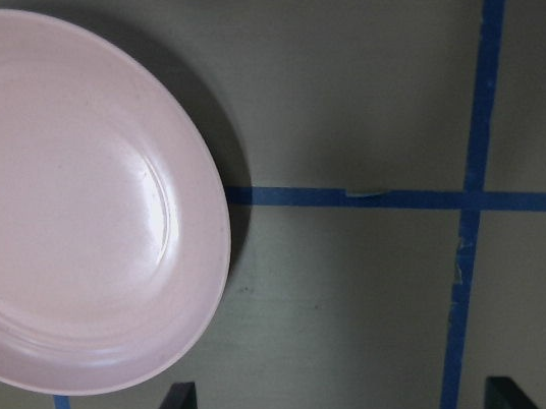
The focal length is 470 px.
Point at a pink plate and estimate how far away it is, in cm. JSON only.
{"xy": [102, 234], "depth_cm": 25.9}
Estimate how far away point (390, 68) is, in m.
0.224
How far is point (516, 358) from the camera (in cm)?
26.7
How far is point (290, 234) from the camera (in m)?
0.254
